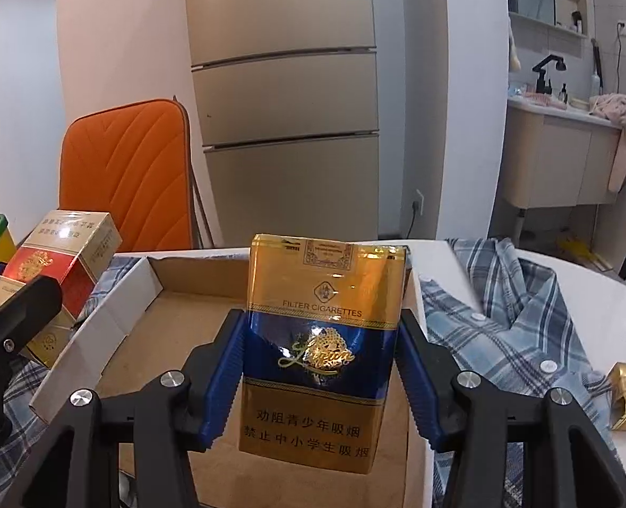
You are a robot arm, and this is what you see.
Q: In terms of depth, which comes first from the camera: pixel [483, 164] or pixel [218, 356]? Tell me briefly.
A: Between pixel [483, 164] and pixel [218, 356], the lens is nearest to pixel [218, 356].
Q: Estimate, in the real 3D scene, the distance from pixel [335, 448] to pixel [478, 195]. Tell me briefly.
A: Straight-line distance, pixel [335, 448] to pixel [478, 195]: 116.7 cm.
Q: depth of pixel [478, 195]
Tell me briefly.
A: The estimated depth of pixel [478, 195] from the camera is 106.6 cm.
